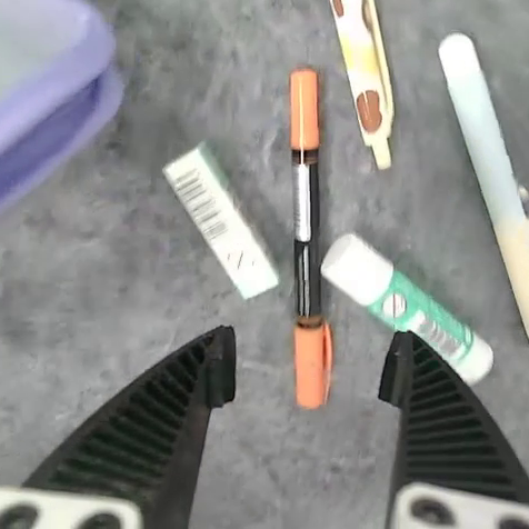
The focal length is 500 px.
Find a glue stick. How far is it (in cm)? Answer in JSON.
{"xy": [405, 306], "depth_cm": 20.8}
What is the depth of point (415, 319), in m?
0.21
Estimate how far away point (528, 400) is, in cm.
24.4
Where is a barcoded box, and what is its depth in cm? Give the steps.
Location: (220, 222)
Endpoints: (182, 156), (265, 290)
Size in pixels = √((265 - 182)² + (290 - 156)²) = 158 px
Physical size ≈ 6.2 cm
Distance = focal length · physical size / size in pixels = 500 · 6.2 / 158 = 19.6 cm
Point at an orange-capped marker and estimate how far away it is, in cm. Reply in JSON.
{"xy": [300, 217], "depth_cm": 20.8}
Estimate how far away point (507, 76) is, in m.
0.20
